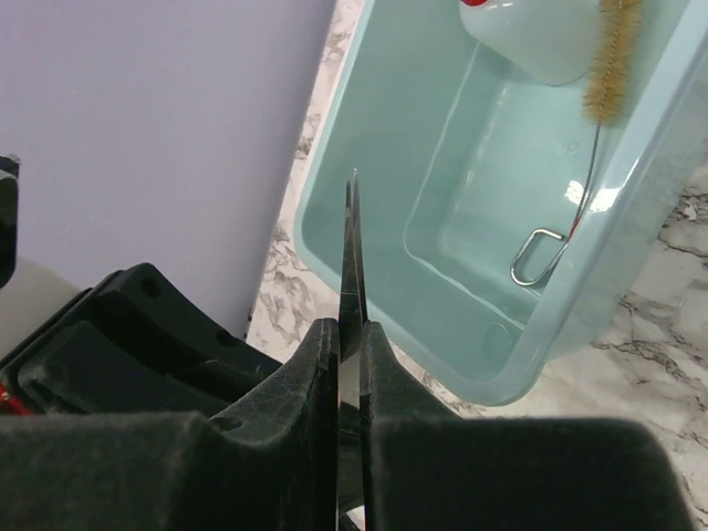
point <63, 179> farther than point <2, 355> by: 38.7 cm.
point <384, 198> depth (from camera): 39.0 cm.
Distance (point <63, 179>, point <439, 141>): 42.0 cm.
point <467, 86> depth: 38.2 cm.
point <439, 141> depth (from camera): 39.2 cm.
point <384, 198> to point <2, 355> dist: 28.5 cm.
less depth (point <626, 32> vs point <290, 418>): Point <290, 418>.
